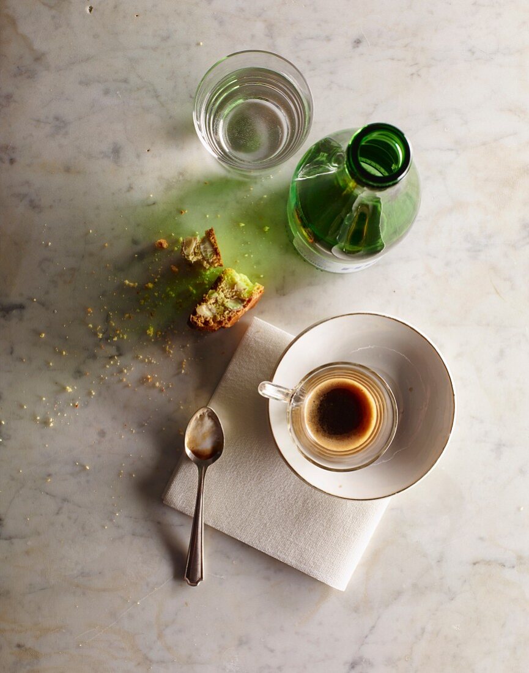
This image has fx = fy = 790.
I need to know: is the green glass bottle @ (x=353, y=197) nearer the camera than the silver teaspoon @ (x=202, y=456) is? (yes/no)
Yes

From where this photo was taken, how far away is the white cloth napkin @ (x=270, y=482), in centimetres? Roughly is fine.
54

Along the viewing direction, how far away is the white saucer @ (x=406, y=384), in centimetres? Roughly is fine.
51

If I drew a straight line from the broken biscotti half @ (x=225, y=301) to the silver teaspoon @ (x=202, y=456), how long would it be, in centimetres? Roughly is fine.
11

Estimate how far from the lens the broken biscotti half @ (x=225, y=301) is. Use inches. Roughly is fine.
21

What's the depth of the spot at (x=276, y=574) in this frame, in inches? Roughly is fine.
22

